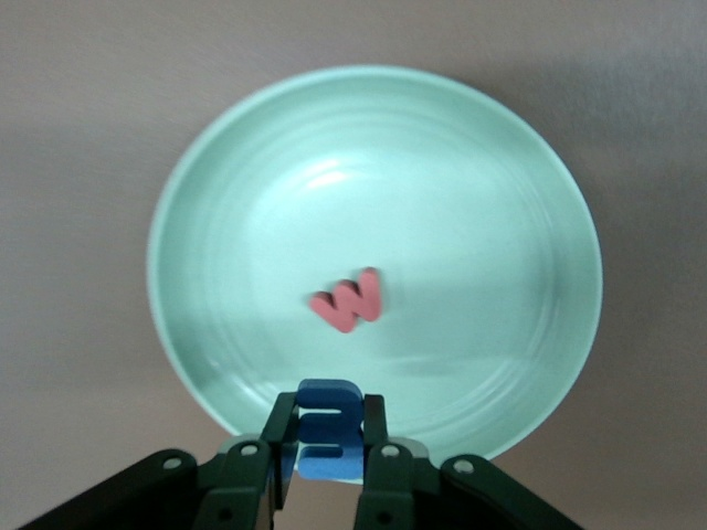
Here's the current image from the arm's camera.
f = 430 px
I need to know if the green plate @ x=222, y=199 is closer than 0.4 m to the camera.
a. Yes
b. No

a.

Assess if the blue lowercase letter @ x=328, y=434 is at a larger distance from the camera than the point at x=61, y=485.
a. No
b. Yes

a.

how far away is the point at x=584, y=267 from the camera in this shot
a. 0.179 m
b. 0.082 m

a.

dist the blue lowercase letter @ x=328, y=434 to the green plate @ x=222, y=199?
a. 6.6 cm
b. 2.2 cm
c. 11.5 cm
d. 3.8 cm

c.

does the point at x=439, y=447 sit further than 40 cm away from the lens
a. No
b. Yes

a.

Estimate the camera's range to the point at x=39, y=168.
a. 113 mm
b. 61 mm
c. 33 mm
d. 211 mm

d.

